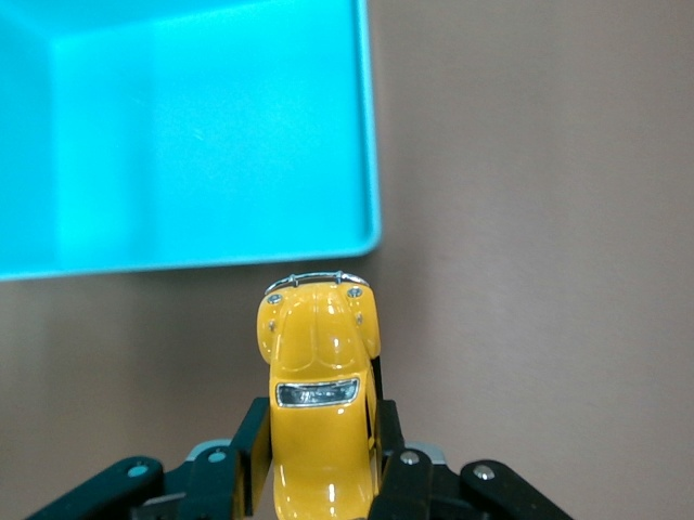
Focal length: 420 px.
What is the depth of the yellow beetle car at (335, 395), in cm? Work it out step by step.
Real size ≈ 3.7 cm
Edge pixels: (271, 402), (375, 391)
Size in the image = √((375 - 271)² + (402 - 391)²) = 105 px
Depth = focal length · real size / size in the image = 420 · 3.7 / 105 = 14.8 cm
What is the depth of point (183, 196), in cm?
36.3
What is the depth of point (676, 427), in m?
0.292
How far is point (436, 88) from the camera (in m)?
0.327
